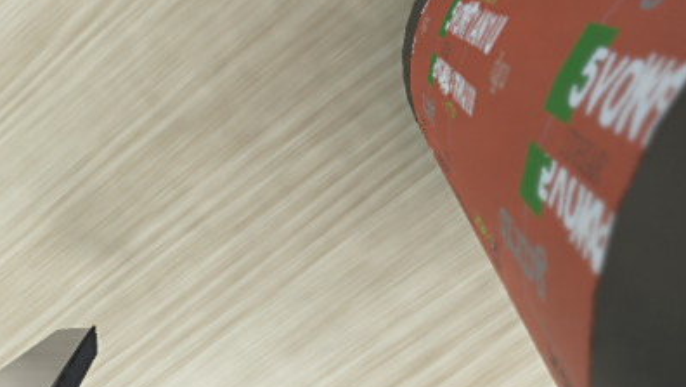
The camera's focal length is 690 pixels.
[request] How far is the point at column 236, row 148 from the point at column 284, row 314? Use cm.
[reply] Approximately 3.9 cm
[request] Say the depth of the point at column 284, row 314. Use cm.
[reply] Approximately 15.3 cm
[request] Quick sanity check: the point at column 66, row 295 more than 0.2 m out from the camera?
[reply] No
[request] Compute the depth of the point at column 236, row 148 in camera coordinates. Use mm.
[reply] Approximately 140 mm
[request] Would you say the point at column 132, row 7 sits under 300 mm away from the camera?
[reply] Yes
